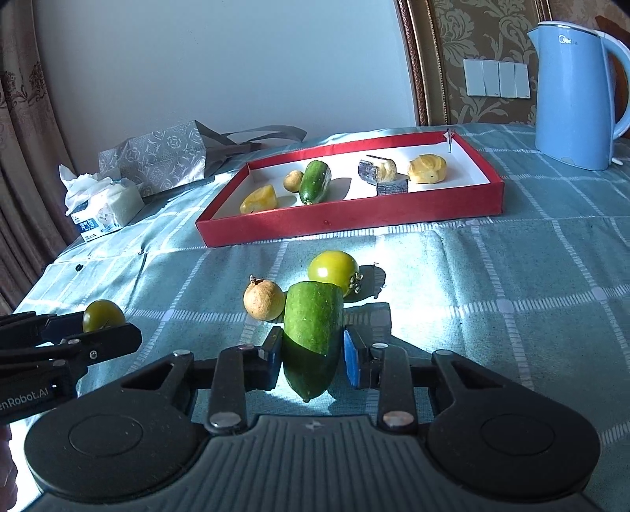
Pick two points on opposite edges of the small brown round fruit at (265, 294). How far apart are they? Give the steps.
Real span ≈ 2.9 cm
Endpoints: (257, 320), (270, 280)
Span in pixels = √((270 - 257)² + (320 - 280)²) = 42 px
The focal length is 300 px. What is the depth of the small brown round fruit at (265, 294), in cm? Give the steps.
Depth = focal length × real span / span in pixels = 300 × 2.9 / 42 = 20.7 cm
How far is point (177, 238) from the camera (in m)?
0.356
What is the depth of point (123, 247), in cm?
38.4
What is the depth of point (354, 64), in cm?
60.0
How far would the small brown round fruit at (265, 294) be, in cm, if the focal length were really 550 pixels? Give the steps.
Depth = focal length × real span / span in pixels = 550 × 2.9 / 42 = 38.0 cm
